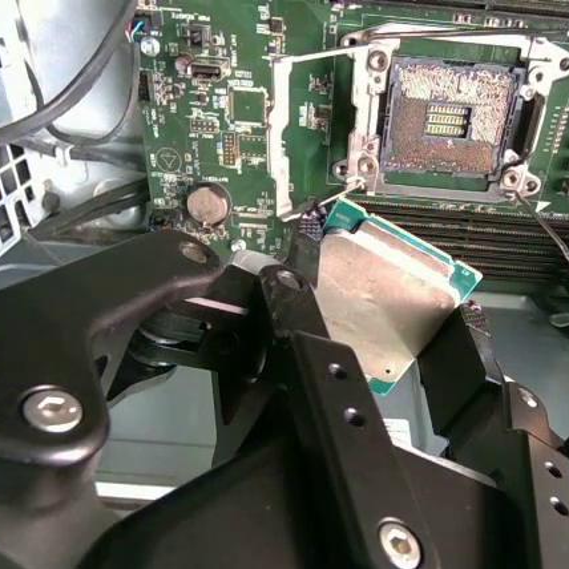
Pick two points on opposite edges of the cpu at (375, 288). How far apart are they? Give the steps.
Real size: about 4.2 cm
Opposite edges: (319, 240), (432, 336)
Size in the image = sqrt((432 - 319)^2 + (336 - 240)^2) = 148 px
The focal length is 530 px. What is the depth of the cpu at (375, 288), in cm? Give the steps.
Distance = focal length * real size / size in the image = 530 * 4.2 / 148 = 15.0 cm
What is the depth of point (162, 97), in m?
0.240
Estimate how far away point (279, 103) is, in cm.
24.0
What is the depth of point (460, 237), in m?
0.276
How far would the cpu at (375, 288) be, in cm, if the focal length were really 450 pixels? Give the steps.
Distance = focal length * real size / size in the image = 450 * 4.2 / 148 = 12.8 cm
